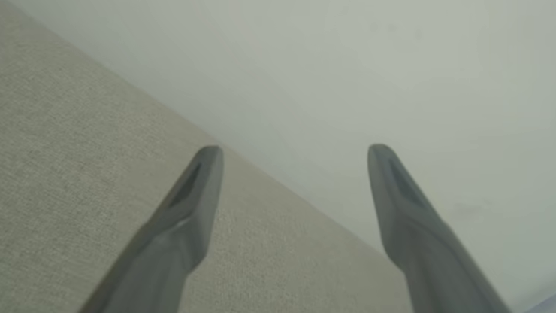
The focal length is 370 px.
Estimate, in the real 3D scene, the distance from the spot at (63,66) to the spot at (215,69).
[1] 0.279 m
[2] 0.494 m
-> 1
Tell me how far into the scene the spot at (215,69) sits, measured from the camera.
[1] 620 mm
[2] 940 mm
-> 1
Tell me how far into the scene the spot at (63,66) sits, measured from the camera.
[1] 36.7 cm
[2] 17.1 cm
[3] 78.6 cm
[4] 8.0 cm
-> 1
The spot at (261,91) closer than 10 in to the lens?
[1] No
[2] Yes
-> 1
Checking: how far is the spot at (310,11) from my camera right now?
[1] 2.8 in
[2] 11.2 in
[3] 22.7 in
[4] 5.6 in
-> 3
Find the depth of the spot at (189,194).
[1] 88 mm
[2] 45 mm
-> 1
